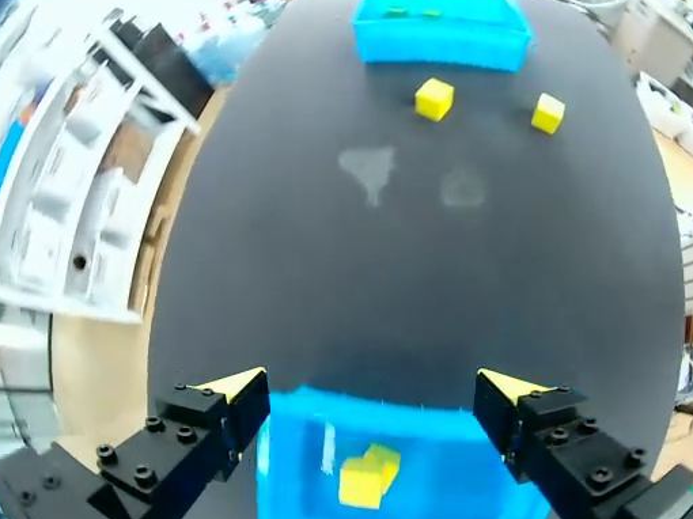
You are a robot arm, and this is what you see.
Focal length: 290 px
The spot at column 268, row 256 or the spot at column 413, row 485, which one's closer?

Should be the spot at column 413, row 485.

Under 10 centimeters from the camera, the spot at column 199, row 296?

no

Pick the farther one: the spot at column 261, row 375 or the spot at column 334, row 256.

The spot at column 334, row 256 is further away.

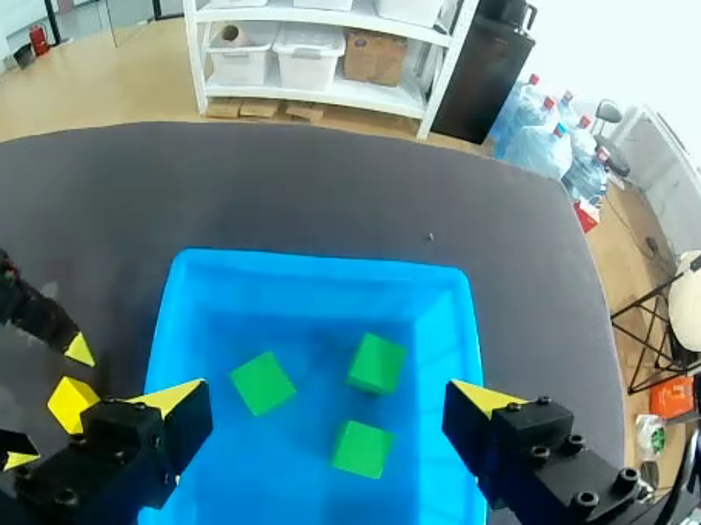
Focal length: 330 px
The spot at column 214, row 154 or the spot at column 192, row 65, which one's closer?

Should be the spot at column 214, row 154.

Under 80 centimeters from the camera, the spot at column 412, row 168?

yes

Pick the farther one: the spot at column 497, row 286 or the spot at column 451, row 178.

The spot at column 451, row 178 is further away.

